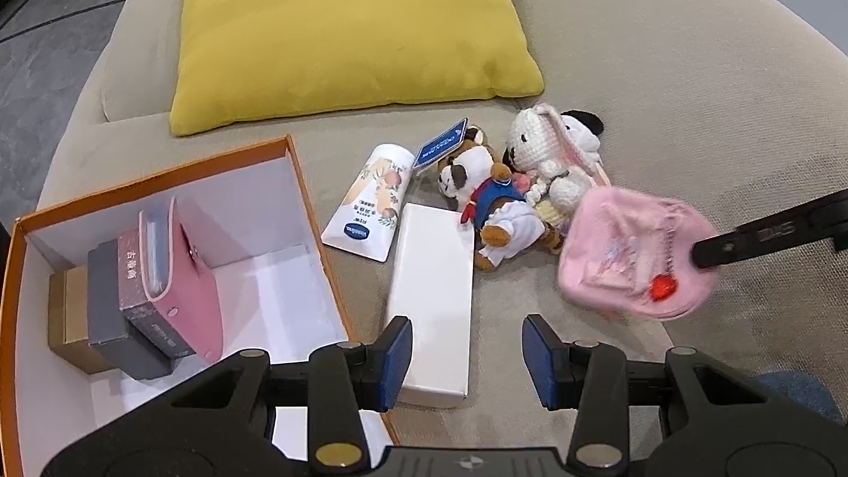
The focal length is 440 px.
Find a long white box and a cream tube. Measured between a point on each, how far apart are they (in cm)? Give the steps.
Long white box: pixel (434, 305), depth ≈ 30.7 cm
Cream tube: pixel (373, 204), depth ≈ 36.8 cm
Offset in the image plane ≈ 9.2 cm
Depth offset = 36.8 - 30.7 = 6.1 cm
Distance = √(offset in the image plane² + depth offset²) = √(9.2² + 6.1²) = 11.0 cm
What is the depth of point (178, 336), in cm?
23.3
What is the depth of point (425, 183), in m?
0.417
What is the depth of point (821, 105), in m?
0.281
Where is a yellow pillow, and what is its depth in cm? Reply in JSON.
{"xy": [343, 2], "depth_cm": 43.2}
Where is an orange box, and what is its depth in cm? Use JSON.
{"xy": [171, 192], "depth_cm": 23.3}
